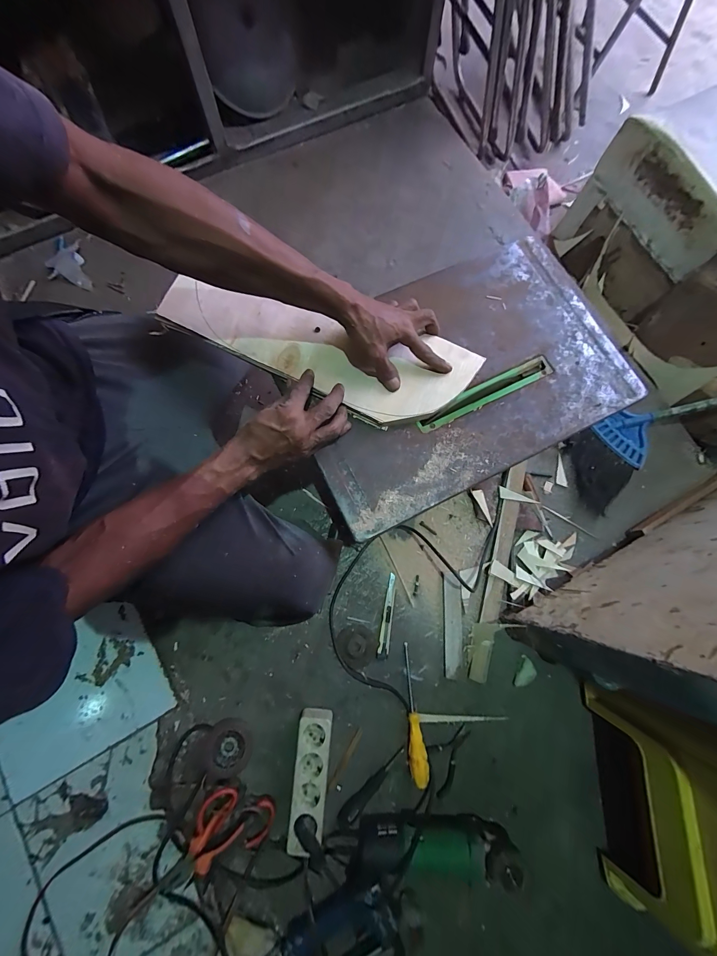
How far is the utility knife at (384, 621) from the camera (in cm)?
65.5
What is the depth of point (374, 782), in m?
0.571
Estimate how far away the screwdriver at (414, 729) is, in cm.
61.9
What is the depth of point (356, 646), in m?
0.642
